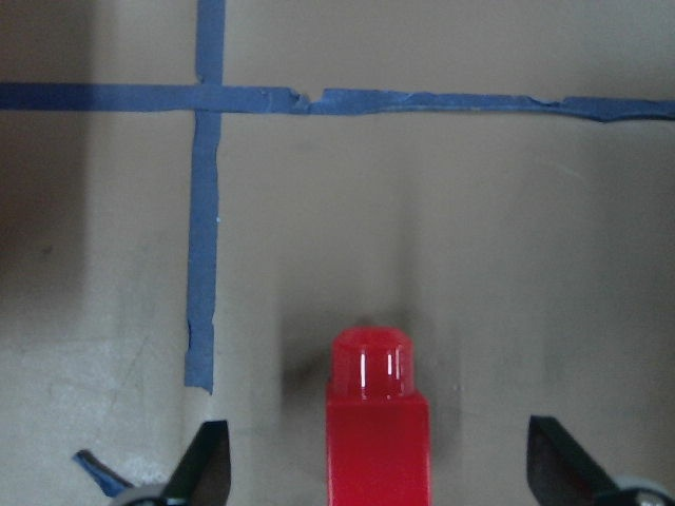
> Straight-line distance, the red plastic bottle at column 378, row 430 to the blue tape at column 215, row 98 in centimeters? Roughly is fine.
13 cm
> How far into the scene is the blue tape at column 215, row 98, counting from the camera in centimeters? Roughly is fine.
18 cm
